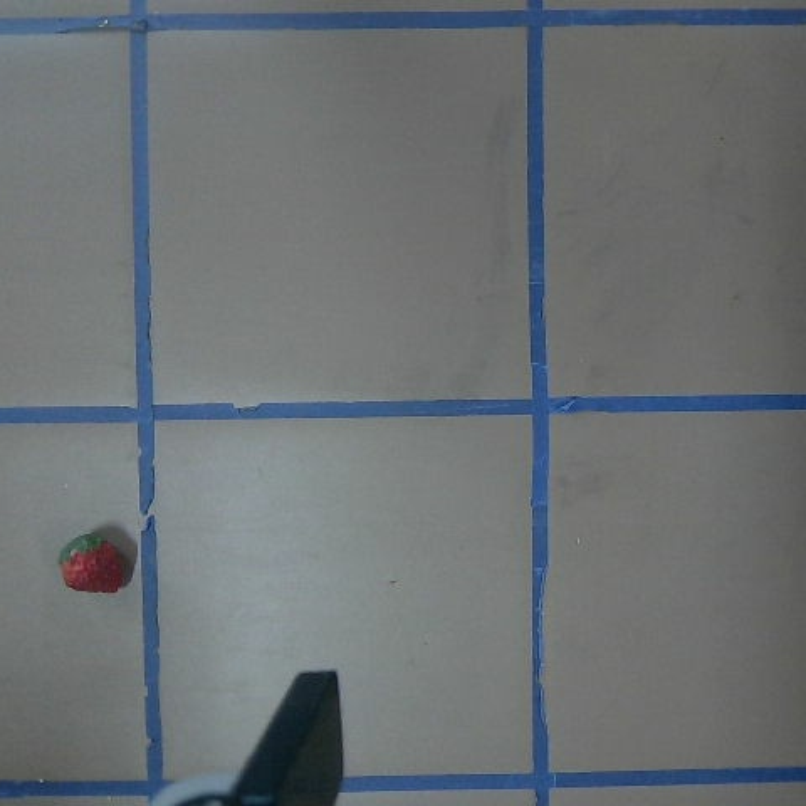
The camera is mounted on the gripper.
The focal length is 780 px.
What depth does the camera see the small red strawberry seen at <91, 563> at?
[A] 2.19 meters
[B] 1.01 meters
[C] 0.46 meters
C
Is the small red strawberry seen at <91, 563> left or right of the gripper, and by how much?
[A] left: 0.27 meters
[B] right: 0.27 meters
A
